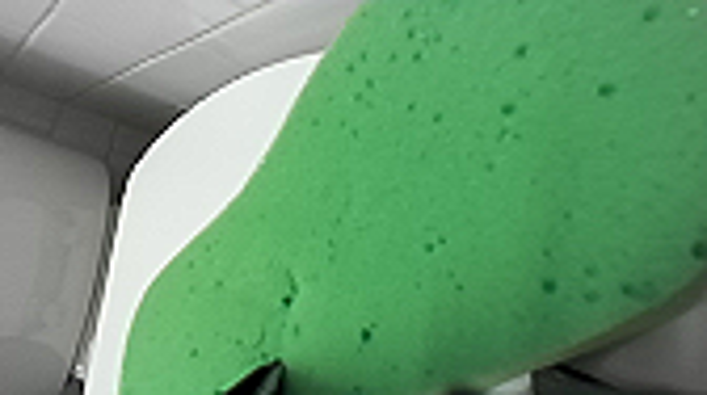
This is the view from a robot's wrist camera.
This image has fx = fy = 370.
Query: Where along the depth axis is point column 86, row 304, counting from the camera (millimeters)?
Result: approx. 354 mm
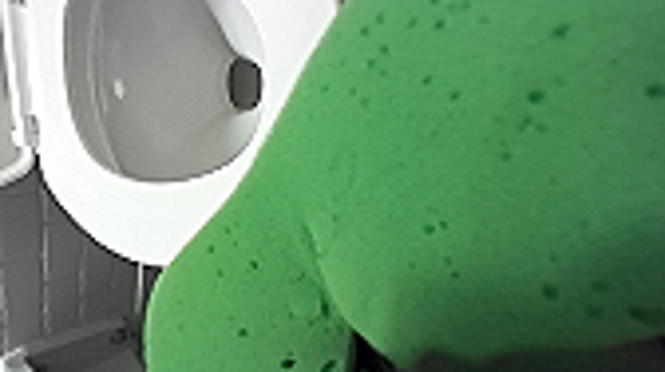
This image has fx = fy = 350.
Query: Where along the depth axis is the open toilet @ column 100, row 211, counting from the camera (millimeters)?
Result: approx. 385 mm
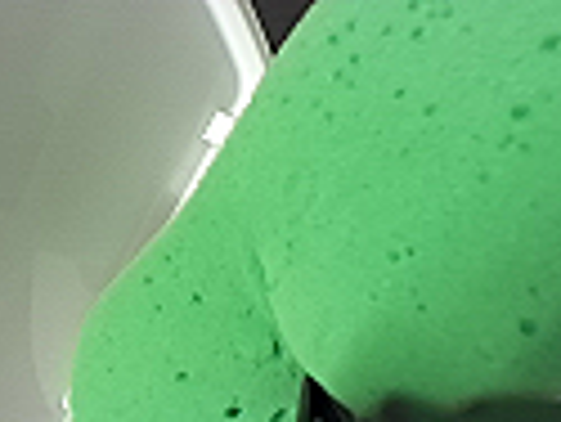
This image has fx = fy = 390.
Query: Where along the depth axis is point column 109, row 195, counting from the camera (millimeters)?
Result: approx. 206 mm
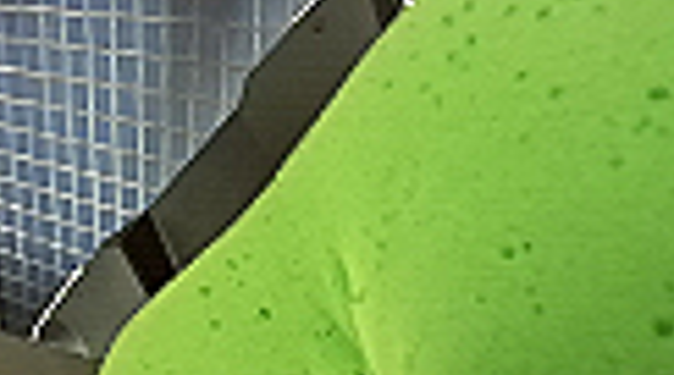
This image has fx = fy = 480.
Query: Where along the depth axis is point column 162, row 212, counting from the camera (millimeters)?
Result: approx. 482 mm
